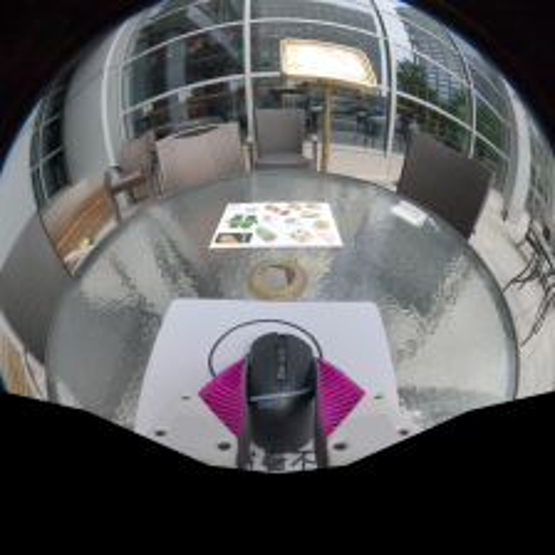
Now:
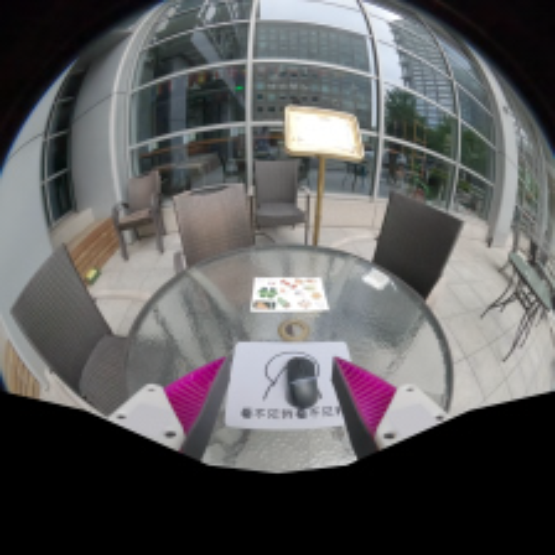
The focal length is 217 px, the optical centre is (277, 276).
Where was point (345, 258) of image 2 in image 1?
[362, 188]
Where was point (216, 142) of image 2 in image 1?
[217, 98]
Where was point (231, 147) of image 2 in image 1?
[233, 103]
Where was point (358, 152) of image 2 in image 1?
[369, 82]
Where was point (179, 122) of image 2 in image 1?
[174, 83]
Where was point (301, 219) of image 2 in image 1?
[307, 167]
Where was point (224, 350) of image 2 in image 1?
[153, 312]
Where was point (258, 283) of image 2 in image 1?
[231, 210]
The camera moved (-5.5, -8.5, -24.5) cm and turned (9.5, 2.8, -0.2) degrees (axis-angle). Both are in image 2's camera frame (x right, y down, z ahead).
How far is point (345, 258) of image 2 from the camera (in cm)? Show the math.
In image 1: (362, 188)
Lens distortion: too large to triangulate
Estimated depth ≈ 82.0 cm
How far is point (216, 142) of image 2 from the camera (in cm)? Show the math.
In image 1: (217, 98)
Lens distortion: too large to triangulate
Estimated depth ≈ 250.5 cm
